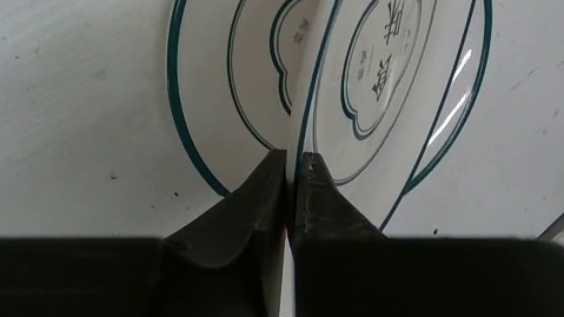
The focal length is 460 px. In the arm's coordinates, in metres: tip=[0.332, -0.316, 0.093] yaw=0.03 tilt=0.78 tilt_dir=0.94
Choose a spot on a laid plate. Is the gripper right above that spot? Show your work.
Laid plate: pixel (232, 35)
Where the gripper would land: (215, 106)
Offset right in the picture ≈ 0.009 m
Offset up in the picture ≈ 0.032 m
Picture right, in the arm's axes = (cos(yaw), sin(yaw)) = (cos(0.03), sin(0.03)) = (1.000, 0.030)
Picture up, in the arm's axes = (-sin(yaw), cos(yaw)) = (-0.030, 1.000)
Move = offset right * picture right + offset up * picture up = 0.009 * (1.000, 0.030) + 0.032 * (-0.030, 1.000) = (0.008, 0.032) m
New position = tip + move = (0.332, -0.316) + (0.008, 0.032) = (0.340, -0.284) m
Distance to move = sqrt(0.008^2 + 0.032^2) = 0.033 m
Lined up (within 0.02 m)? 0.033 >= 0.02, so no
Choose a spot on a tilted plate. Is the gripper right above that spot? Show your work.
Tilted plate: pixel (397, 24)
Where the gripper would land: (215, 106)
Offset right in the picture ≈ 0.056 m
Offset up in the picture ≈ 0.039 m
Picture right, in the arm's axes = (cos(yaw), sin(yaw)) = (cos(0.03), sin(0.03)) = (1.000, 0.030)
Picture up, in the arm's axes = (-sin(yaw), cos(yaw)) = (-0.030, 1.000)
Move = offset right * picture right + offset up * picture up = 0.056 * (1.000, 0.030) + 0.039 * (-0.030, 1.000) = (0.055, 0.041) m
New position = tip + move = (0.332, -0.316) + (0.055, 0.041) = (0.387, -0.275) m
Distance to move = sqrt(0.055^2 + 0.041^2) = 0.069 m
Lined up (within 0.02 m)? 0.069 >= 0.02, so no
